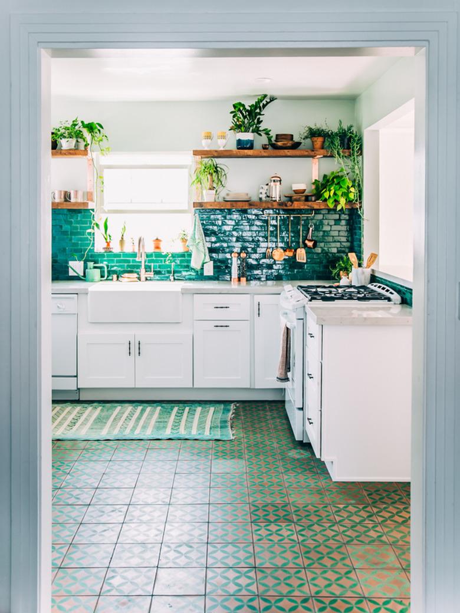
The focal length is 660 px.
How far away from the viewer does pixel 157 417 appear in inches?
204

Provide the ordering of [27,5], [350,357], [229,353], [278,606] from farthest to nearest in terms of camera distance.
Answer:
1. [229,353]
2. [350,357]
3. [278,606]
4. [27,5]

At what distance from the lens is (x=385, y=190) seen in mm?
5395

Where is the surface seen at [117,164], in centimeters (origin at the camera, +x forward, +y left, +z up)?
(620, 107, 134)

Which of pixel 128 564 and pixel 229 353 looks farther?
pixel 229 353

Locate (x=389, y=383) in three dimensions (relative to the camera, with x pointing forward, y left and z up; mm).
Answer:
(3795, -921, -444)

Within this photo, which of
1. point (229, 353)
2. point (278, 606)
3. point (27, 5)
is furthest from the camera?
point (229, 353)

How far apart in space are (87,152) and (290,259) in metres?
2.08

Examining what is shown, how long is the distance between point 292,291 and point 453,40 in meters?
3.23

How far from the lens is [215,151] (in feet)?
19.0

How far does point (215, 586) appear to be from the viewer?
2.68m

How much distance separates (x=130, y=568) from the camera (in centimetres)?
284

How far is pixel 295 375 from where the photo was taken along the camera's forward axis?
452 cm

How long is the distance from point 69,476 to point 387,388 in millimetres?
1962

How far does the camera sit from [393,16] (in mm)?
1964

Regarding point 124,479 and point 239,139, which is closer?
point 124,479

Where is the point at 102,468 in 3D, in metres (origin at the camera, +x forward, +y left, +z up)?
(4.09, 0.79, -1.01)

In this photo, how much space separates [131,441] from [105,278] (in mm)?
2036

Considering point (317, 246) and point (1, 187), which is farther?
point (317, 246)

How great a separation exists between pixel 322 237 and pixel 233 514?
10.9 feet

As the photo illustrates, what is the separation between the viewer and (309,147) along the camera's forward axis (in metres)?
6.07

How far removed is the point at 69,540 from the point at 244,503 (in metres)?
0.94

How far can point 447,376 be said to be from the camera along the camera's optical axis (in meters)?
2.01
